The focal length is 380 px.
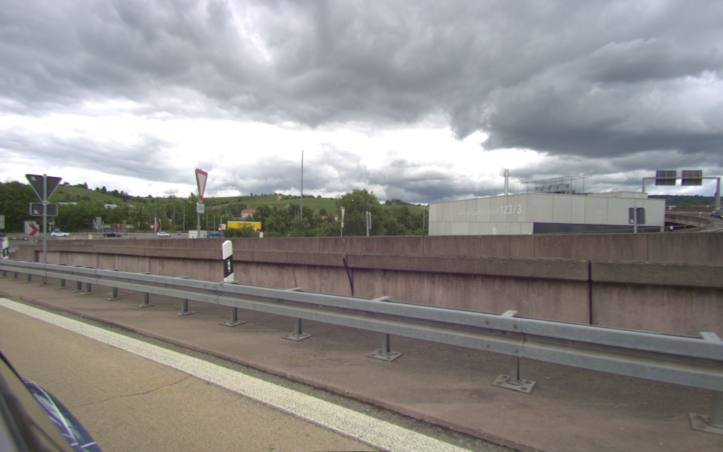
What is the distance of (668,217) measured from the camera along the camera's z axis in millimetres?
60261

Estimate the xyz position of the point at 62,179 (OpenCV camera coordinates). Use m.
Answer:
(-8.41, -1.27, 10.77)

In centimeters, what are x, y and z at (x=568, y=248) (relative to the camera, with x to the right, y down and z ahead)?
(573, 61, 1011)

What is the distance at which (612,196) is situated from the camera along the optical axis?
63.8 m

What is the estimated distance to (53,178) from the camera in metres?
10.6

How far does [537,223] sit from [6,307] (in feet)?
177

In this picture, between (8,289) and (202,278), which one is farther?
(8,289)

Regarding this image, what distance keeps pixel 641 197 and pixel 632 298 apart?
7544cm

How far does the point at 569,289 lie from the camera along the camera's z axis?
3.82m

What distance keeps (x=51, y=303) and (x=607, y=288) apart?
955 centimetres

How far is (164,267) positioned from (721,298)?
29.8ft

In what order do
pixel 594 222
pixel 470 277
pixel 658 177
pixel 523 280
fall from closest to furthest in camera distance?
pixel 523 280 → pixel 470 277 → pixel 594 222 → pixel 658 177

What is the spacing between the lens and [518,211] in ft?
175

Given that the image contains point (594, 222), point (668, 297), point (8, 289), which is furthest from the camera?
point (594, 222)

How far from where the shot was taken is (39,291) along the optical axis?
29.9 feet

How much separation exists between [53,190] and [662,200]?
70367 millimetres

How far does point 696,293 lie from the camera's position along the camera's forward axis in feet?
10.7

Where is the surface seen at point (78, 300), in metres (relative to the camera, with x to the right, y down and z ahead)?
(-5.80, 1.54, 7.87)

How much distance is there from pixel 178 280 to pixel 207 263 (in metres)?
1.16

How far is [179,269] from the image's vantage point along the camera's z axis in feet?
26.6

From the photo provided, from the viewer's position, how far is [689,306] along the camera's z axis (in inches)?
129

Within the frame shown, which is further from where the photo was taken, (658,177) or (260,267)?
(658,177)

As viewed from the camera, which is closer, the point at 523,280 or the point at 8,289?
the point at 523,280
